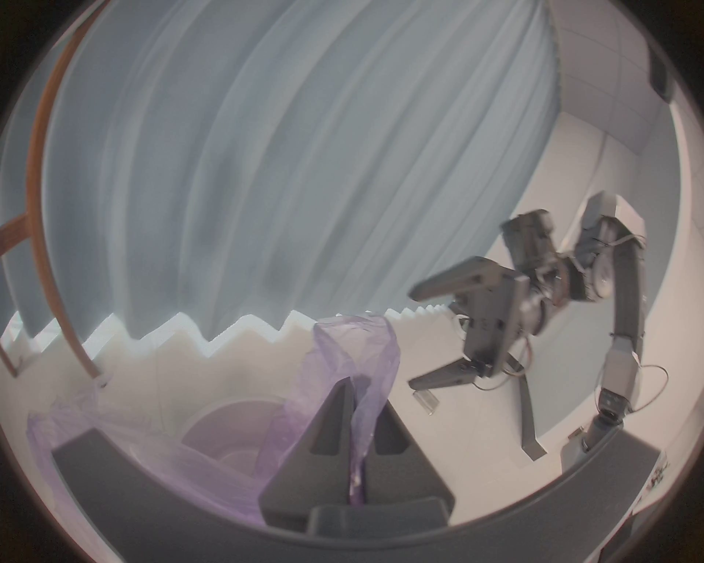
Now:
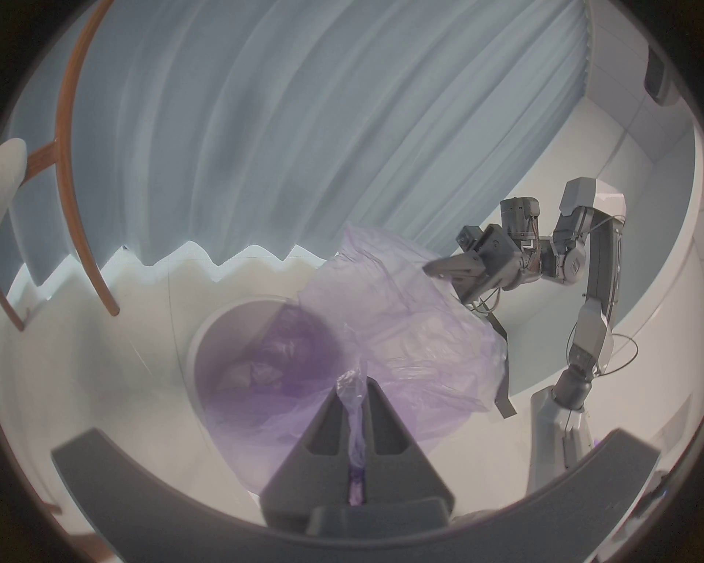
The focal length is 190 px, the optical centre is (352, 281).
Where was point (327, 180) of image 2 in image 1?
[318, 247]
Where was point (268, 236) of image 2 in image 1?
[262, 306]
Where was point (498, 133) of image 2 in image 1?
[487, 170]
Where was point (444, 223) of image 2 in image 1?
[445, 268]
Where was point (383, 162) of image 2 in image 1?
[376, 220]
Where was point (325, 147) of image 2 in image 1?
[313, 212]
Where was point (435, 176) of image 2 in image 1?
[431, 225]
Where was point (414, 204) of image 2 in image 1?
[412, 256]
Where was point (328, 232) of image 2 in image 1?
[325, 296]
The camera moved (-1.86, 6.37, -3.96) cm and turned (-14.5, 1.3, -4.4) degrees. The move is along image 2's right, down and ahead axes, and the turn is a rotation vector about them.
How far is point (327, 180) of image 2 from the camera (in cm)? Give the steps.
Same point in image 1: (318, 247)
Lens distortion: too large to triangulate
Depth ≈ 48.6 cm
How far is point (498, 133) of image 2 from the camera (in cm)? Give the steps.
Same point in image 1: (487, 170)
Lens distortion: too large to triangulate
Depth ≈ 65.9 cm
